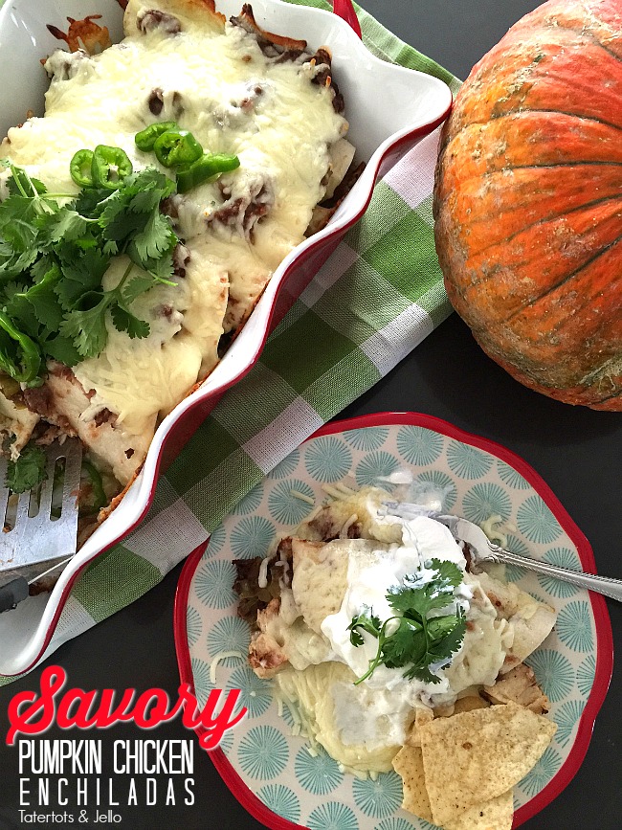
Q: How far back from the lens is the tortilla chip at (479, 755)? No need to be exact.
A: The depth is 0.57 m.
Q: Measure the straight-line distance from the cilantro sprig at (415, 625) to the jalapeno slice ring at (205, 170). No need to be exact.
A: It's about 0.25 m.
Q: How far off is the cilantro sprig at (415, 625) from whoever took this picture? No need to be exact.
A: Around 0.56 m.
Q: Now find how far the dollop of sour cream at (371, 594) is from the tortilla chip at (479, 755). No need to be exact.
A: It comes to 0.10 m.
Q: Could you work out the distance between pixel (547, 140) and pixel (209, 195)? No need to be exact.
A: My estimate is 0.16 m.
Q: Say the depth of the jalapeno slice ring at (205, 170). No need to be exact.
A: 0.53 m from the camera.
